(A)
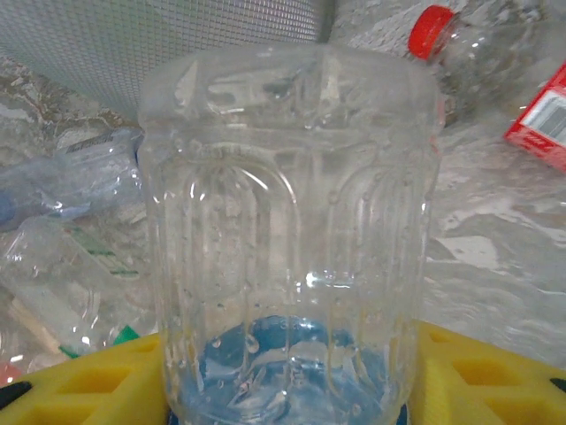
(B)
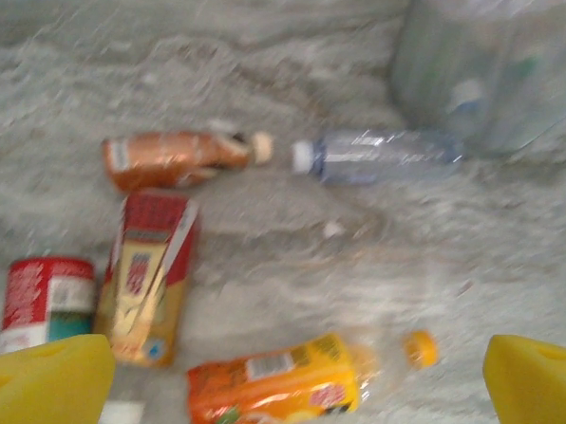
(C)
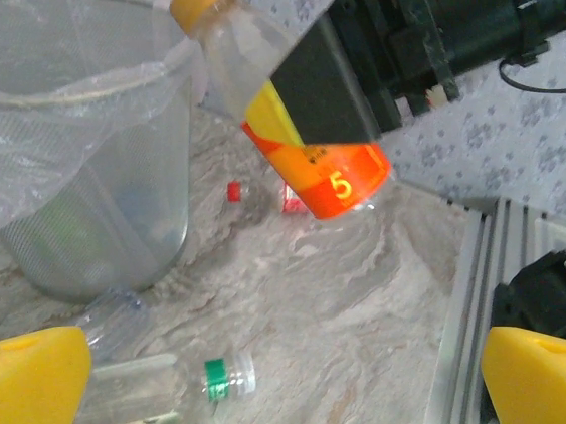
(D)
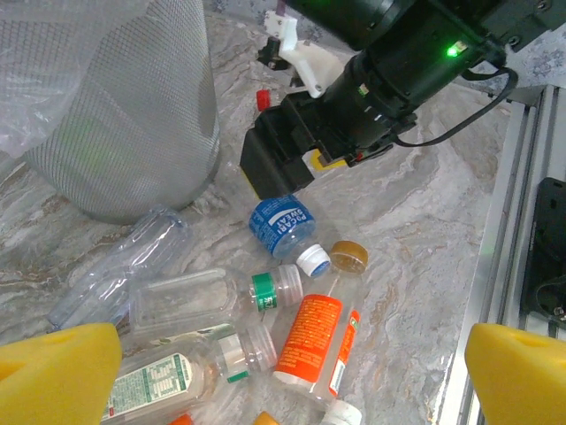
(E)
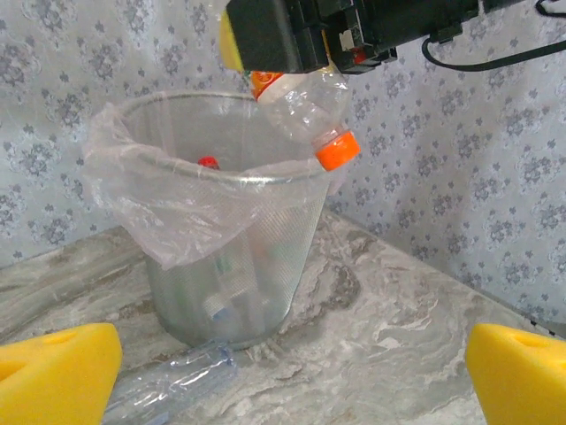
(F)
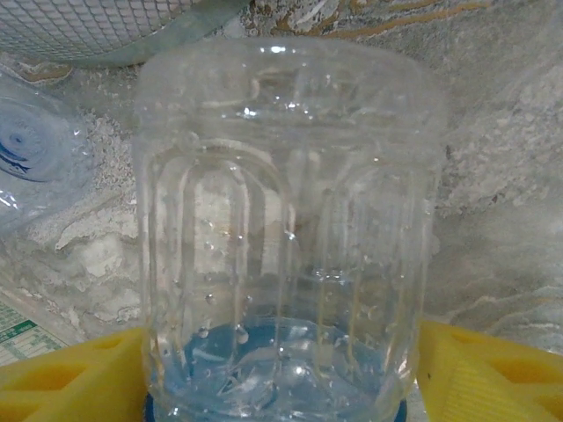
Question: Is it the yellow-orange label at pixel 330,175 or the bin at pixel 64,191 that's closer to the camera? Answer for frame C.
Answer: Looks like the yellow-orange label.

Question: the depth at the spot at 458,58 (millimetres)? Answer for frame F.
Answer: Roughly 92 millimeters.

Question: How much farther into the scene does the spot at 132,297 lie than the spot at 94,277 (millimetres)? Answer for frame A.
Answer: Roughly 41 millimeters.

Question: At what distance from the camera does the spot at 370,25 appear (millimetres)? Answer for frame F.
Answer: Estimated at 99 millimeters.

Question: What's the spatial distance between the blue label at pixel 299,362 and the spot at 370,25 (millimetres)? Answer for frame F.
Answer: That's roughly 93 millimeters.

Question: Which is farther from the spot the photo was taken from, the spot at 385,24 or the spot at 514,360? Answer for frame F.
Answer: The spot at 385,24 is further away.

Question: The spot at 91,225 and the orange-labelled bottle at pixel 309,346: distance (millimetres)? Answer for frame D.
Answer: Best guess: 309 millimeters.

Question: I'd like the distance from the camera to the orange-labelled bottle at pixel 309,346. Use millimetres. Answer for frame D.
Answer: The camera is 294 millimeters from the orange-labelled bottle at pixel 309,346.

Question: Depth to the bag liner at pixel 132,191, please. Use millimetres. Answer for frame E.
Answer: Roughly 303 millimeters from the viewpoint.

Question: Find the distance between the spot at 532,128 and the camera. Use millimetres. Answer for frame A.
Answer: Roughly 180 millimeters.

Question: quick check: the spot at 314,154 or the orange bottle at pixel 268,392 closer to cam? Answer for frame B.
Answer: the orange bottle at pixel 268,392

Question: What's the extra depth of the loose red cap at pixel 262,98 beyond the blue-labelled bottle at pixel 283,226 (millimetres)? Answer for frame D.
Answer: Estimated 131 millimeters.

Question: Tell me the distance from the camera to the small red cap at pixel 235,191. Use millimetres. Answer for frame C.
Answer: The camera is 580 millimeters from the small red cap at pixel 235,191.

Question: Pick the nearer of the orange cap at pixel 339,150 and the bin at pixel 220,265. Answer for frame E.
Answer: The nearer one is the orange cap.

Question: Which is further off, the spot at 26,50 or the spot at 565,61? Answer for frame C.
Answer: My answer is the spot at 565,61.

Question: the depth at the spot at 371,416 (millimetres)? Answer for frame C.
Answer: I'd estimate 409 millimeters.

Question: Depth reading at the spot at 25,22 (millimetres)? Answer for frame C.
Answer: It's about 429 millimeters away.

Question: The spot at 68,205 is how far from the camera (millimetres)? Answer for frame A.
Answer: The spot at 68,205 sits about 273 millimeters away.

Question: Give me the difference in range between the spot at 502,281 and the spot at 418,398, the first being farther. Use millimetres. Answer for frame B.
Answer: Roughly 54 millimeters farther from the camera.

